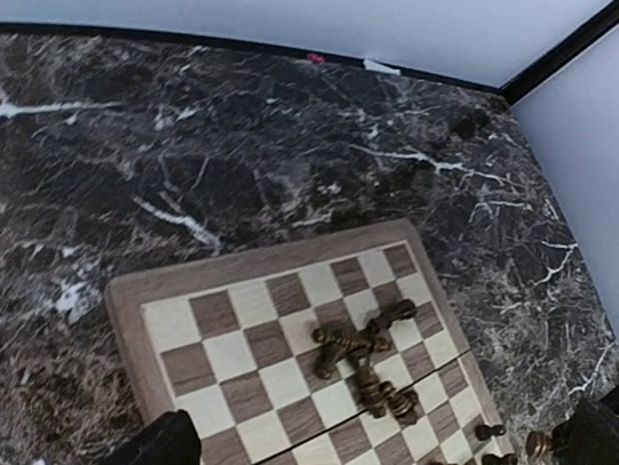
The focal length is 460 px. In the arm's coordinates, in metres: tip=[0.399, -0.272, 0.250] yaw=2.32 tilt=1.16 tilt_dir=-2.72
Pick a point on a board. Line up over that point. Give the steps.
Board: pixel (217, 345)
Going straight down, the gripper lands at: (170, 454)
Gap right in the picture: about 0.017 m
Gap up in the picture: about 0.076 m
Picture right, in the arm's axes = (cos(yaw), sin(yaw)) = (cos(2.32), sin(2.32)) = (-0.681, 0.732)
Picture up, in the arm's axes = (-sin(yaw), cos(yaw)) = (-0.732, -0.681)
Move = gap right * picture right + gap up * picture up = 0.017 * (-0.681, 0.732) + 0.076 * (-0.732, -0.681) = (-0.067, -0.039) m
Target = tip + move = (0.399, -0.272) + (-0.067, -0.039) = (0.332, -0.311) m
Distance to move = sqrt((-0.067)^2 + (-0.039)^2) = 0.078 m
Lined up before moving (within 0.02 m)? 0.078 >= 0.02, so no
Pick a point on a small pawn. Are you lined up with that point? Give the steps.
Small pawn: pixel (483, 432)
Going straight down, the gripper lands at: (170, 454)
Gap right in the picture: about 0.258 m
Gap up in the picture: about 0.034 m
Picture right, in the arm's axes = (cos(yaw), sin(yaw)) = (cos(2.32), sin(2.32)) = (-0.681, 0.732)
Picture up, in the arm's axes = (-sin(yaw), cos(yaw)) = (-0.732, -0.681)
Move = gap right * picture right + gap up * picture up = 0.258 * (-0.681, 0.732) + 0.034 * (-0.732, -0.681) = (-0.201, 0.166) m
Target = tip + move = (0.399, -0.272) + (-0.201, 0.166) = (0.198, -0.106) m
Distance to move = sqrt((-0.201)^2 + 0.166^2) = 0.261 m
Lined up (within 0.02 m)? 0.261 >= 0.02, so no
